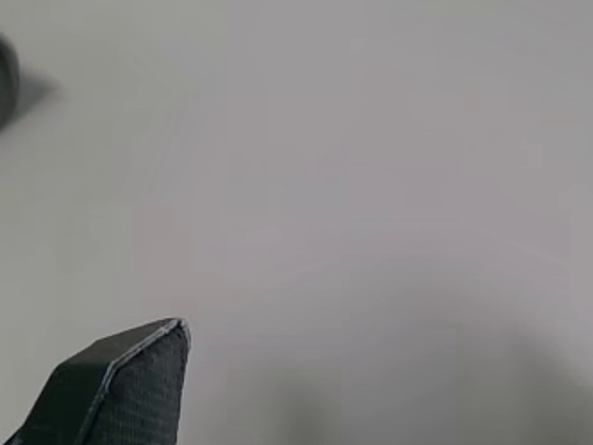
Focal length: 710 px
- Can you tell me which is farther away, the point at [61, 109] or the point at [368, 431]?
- the point at [61, 109]
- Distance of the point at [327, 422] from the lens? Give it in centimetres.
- around 14 cm
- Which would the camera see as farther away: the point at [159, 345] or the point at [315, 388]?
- the point at [315, 388]
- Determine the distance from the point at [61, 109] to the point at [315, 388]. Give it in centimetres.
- around 12 cm
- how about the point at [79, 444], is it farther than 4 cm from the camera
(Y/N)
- Y
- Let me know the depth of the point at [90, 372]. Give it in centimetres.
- around 7 cm
